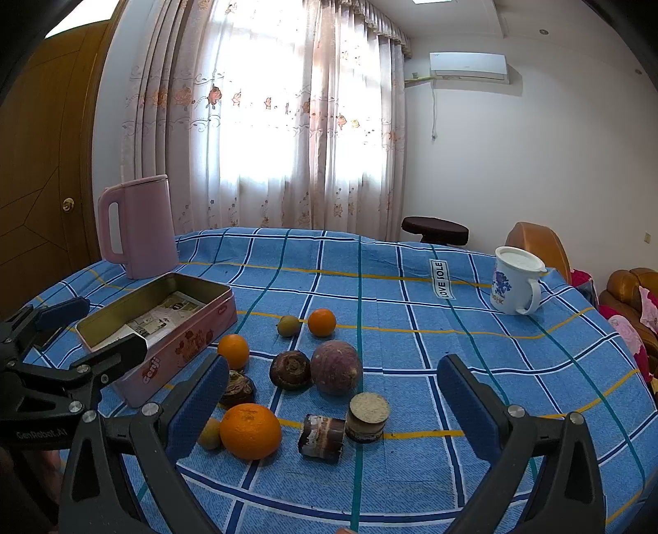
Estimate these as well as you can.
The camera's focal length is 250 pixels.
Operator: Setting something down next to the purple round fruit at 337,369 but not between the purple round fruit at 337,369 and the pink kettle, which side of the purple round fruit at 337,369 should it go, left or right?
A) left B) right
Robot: B
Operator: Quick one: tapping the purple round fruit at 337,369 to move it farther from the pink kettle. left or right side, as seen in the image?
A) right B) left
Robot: B
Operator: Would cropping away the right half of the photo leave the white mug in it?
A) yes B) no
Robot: B
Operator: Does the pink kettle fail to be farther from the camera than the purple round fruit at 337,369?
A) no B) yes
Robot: A
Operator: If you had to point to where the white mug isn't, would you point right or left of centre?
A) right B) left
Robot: B
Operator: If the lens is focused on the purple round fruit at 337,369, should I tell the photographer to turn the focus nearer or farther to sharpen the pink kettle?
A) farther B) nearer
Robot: A
